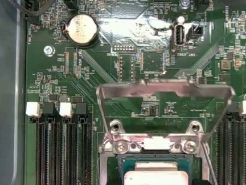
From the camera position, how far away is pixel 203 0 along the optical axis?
146mm

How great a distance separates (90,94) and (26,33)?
62 mm

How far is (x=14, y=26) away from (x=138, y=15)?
0.08 m

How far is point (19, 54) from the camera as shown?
0.16 meters

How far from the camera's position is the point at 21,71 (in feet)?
0.53

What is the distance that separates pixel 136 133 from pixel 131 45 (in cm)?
6.1

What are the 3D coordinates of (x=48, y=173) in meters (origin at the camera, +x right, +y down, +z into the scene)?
(-0.051, 0.056, 0.158)

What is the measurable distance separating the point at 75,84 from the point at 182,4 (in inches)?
3.72

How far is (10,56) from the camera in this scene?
0.15m

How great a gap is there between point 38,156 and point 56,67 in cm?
6.3

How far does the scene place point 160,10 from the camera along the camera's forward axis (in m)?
0.16

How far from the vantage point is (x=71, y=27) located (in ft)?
0.52

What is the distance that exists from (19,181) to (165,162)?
0.328 feet

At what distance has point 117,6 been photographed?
163 millimetres

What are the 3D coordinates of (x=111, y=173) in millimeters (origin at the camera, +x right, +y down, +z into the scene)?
(-8, 56, 156)

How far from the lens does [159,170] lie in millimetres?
147

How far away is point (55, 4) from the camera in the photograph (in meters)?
0.17

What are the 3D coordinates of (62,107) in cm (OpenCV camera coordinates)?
(-3.7, 1.0, 14.4)
